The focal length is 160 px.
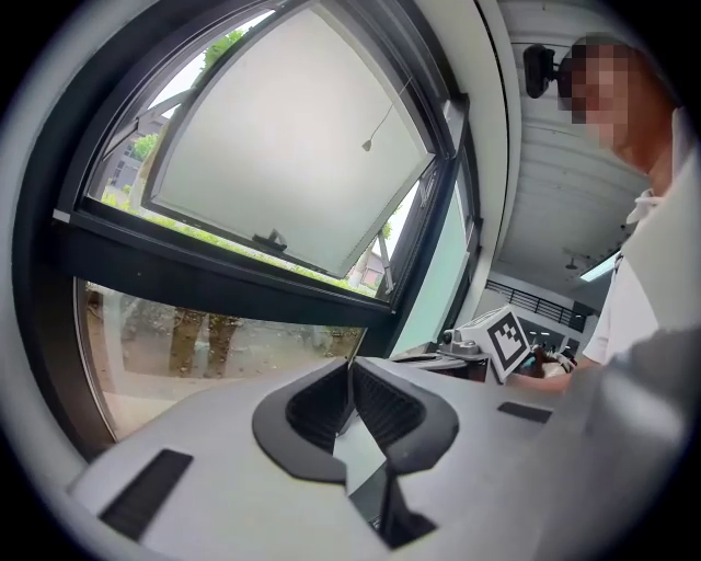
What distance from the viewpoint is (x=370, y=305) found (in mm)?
491

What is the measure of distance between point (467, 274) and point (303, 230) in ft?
7.467

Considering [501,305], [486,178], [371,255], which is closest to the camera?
[371,255]

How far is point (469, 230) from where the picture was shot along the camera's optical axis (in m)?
1.877

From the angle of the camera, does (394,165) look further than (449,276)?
No

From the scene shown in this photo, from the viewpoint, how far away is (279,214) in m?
0.515

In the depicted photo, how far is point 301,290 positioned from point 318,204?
1.300 feet

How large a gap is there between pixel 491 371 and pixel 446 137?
2.778 ft

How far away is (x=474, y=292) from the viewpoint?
2.543 metres

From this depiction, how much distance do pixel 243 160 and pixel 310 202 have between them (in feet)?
0.836

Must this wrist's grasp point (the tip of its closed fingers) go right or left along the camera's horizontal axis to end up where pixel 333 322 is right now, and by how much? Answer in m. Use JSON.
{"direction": "left", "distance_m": 0.047}

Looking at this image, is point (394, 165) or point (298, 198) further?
point (394, 165)

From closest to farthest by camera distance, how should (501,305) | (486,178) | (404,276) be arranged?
(404,276) < (486,178) < (501,305)

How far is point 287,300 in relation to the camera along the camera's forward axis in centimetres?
29.7

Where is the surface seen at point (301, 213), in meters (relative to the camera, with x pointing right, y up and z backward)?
(-0.168, 0.236, -0.556)

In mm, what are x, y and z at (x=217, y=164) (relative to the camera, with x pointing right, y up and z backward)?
(-365, 318, -331)

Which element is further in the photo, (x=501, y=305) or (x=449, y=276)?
(x=501, y=305)

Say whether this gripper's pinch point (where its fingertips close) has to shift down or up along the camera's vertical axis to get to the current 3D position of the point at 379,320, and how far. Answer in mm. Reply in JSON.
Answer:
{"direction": "down", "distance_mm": 98}

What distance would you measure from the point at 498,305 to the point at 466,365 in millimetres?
3214

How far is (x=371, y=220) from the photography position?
0.747 metres

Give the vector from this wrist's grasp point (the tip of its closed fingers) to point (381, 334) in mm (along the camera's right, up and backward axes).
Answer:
(128, -177, -544)

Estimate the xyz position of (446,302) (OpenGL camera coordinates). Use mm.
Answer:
(1236, -304, -1906)

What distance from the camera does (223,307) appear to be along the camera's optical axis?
22.5 cm

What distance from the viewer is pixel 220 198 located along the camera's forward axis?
1.277 feet

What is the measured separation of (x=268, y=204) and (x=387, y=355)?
72.4 cm

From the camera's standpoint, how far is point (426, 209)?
2.077 ft

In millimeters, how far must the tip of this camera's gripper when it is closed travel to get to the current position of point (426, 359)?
149
